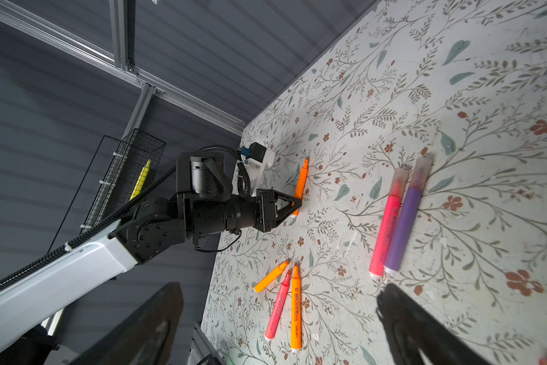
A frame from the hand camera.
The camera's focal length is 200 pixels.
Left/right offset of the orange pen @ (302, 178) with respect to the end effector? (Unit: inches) Right 1.9 in
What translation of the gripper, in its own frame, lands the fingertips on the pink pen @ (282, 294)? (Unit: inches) Right 0.2 in, down 10.2 in, forward 7.2 in
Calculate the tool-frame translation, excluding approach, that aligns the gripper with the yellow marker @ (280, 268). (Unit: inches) Right 0.1 in, down 9.4 in
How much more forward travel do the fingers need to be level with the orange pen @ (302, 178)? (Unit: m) Approximately 0.317 m
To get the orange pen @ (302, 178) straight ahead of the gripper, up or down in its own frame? Down
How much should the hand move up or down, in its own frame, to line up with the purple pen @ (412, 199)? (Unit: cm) Down 4.1 cm
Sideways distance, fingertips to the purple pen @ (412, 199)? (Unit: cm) Right 15.6 cm
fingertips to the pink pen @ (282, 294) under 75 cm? Yes
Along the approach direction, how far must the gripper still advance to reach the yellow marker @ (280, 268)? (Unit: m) Approximately 0.222 m
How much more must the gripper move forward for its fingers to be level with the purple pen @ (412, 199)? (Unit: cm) Approximately 13.9 cm
